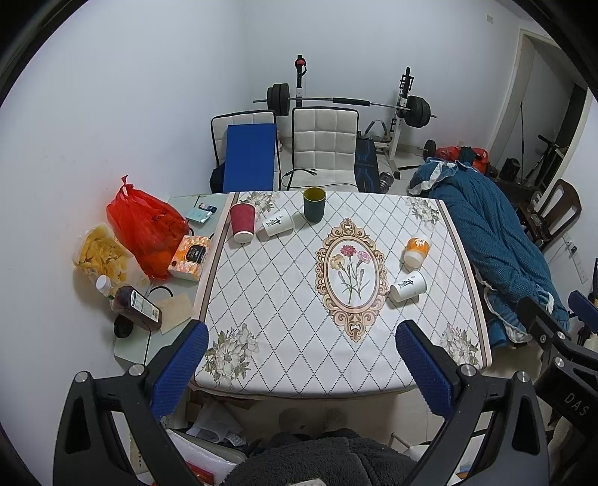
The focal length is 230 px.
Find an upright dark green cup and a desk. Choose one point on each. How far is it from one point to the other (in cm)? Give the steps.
Upright dark green cup: at (314, 205), depth ~ 68.6 cm
Desk: at (283, 336), depth ~ 53.7 cm
Difference in the image plane ~ 36.0 cm
Depth difference = 68.6 - 53.7 = 14.9 cm
Straight-line distance = sqrt(difference in the image plane**2 + depth difference**2) = sqrt(36.0**2 + 14.9**2) = 39.0 cm
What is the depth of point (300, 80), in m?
1.582
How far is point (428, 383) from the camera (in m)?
0.079
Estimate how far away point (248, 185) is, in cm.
120.3
